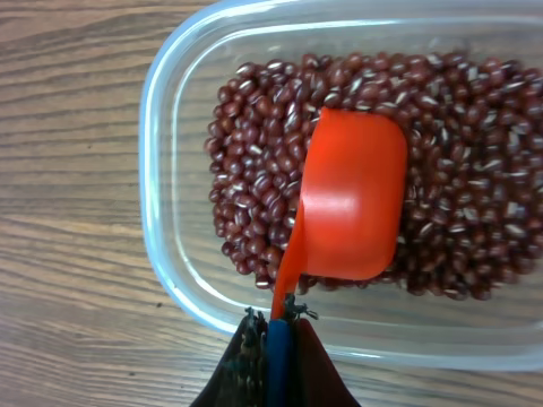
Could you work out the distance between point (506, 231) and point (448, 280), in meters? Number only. 0.03
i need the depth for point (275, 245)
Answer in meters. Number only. 0.15
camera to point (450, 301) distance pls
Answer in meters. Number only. 0.18
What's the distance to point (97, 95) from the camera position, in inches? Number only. 8
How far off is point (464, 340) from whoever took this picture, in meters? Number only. 0.18
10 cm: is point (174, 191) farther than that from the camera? yes
